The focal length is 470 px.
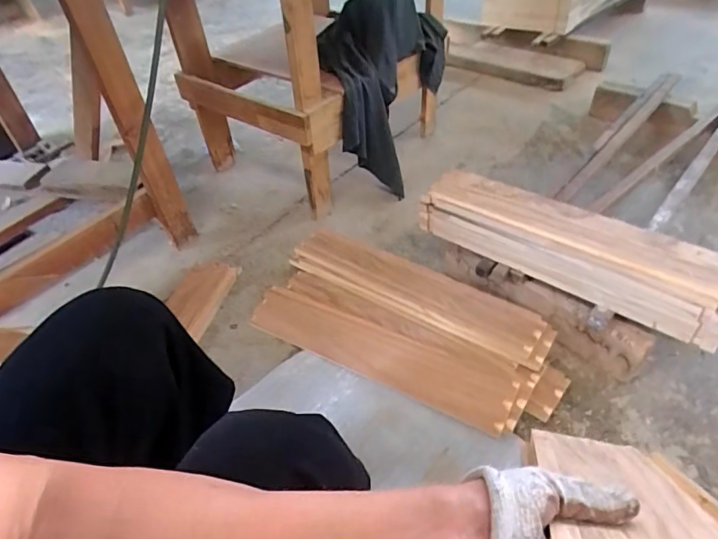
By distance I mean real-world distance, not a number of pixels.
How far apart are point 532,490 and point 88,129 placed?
1.47 m

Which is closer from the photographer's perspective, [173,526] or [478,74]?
[173,526]

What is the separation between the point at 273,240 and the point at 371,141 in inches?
13.63

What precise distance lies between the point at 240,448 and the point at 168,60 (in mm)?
1697

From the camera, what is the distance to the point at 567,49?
181.3cm

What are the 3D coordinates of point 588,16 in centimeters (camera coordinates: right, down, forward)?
(101.7, -112.3, 210.9)

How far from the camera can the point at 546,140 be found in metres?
1.49

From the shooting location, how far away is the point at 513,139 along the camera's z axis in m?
1.46

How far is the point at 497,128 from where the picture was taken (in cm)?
145.2

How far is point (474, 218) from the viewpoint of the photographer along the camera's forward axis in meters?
0.88

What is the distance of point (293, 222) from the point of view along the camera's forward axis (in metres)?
1.24

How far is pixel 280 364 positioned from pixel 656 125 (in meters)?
1.25

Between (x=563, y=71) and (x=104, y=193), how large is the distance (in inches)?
64.19

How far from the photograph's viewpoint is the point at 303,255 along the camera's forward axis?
105.1 centimetres

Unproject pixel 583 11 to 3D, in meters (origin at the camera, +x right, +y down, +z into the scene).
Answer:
(0.981, -1.125, 2.076)

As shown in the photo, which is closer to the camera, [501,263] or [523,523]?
[523,523]

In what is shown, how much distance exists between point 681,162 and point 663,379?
690 mm

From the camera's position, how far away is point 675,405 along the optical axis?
2.632ft

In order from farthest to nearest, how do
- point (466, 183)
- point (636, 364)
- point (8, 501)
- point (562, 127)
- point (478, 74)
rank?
point (478, 74) → point (562, 127) → point (466, 183) → point (636, 364) → point (8, 501)

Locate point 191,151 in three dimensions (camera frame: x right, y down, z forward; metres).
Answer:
(-0.528, -0.370, 1.481)

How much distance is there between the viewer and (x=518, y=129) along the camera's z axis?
1.47 meters

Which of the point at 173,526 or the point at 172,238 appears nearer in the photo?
the point at 173,526

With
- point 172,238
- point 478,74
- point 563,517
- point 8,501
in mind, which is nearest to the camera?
point 8,501
